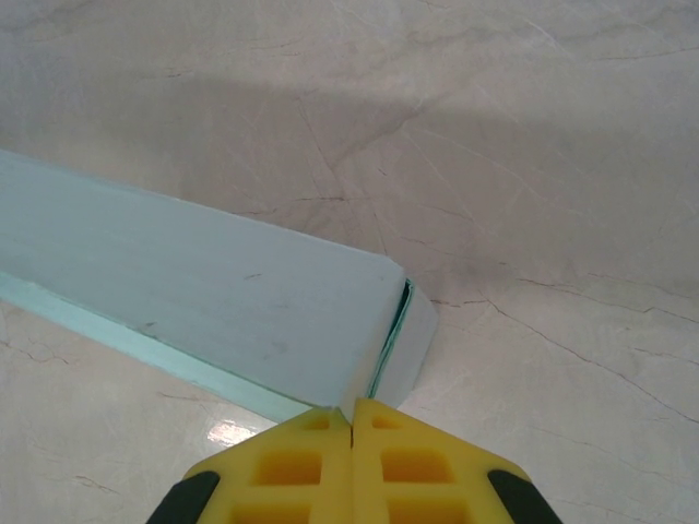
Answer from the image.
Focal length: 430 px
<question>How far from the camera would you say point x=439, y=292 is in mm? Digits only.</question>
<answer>193</answer>
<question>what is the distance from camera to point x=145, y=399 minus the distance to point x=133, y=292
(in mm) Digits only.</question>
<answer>135</answer>
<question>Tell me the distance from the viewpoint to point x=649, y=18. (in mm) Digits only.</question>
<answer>174</answer>
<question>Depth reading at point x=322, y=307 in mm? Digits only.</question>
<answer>95</answer>
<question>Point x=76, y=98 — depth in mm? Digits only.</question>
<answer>264</answer>
